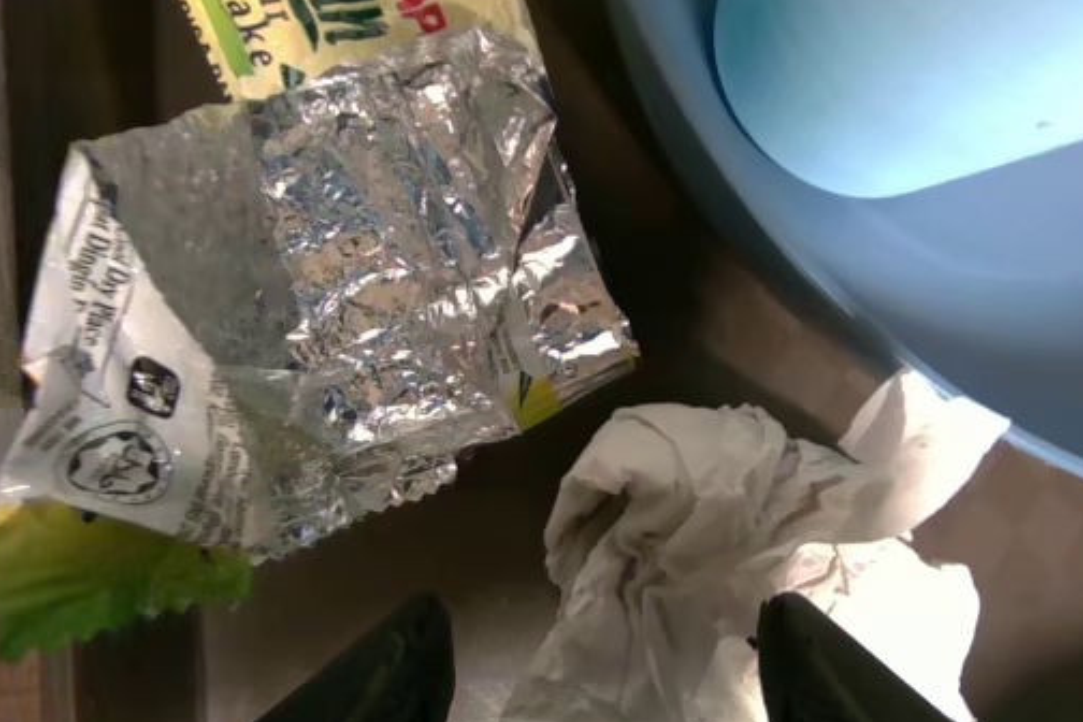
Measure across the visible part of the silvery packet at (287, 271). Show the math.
Actual size ≈ 7.7 cm
Opposite edges: (23, 360), (567, 178)
Size in the image = √((567 − 23)² + (360 − 178)²) = 574 px
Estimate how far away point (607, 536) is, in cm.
9.6
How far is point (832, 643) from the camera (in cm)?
7.6
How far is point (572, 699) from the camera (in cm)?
8.6
